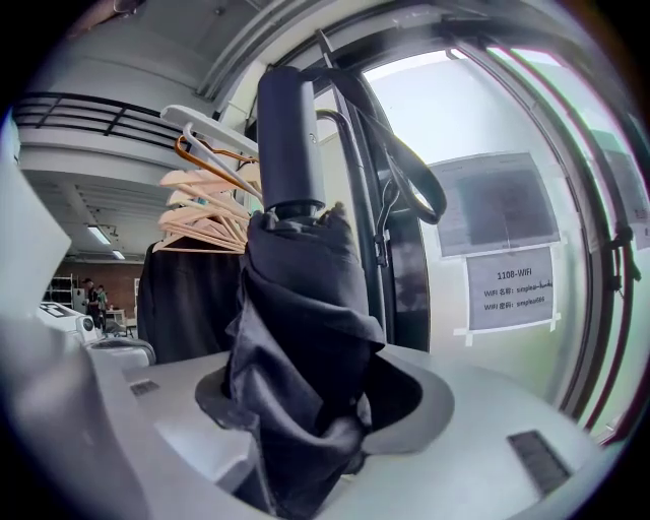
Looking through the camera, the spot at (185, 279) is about 18.5 inches away.
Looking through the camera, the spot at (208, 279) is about 22.2 inches away.
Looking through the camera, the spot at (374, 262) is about 7.3 inches away.
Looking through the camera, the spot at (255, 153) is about 9.4 inches away.
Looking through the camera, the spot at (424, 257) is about 15.9 inches away.
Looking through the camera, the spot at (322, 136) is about 27.0 inches away.
